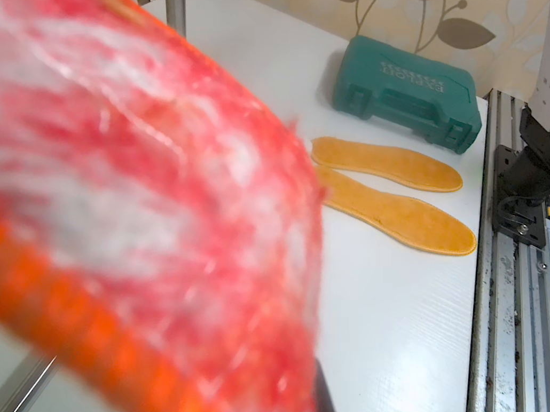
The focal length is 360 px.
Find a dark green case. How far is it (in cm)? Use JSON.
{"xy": [394, 86], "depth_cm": 59.3}
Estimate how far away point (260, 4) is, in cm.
82.9
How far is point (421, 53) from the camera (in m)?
0.807
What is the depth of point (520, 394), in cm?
35.7
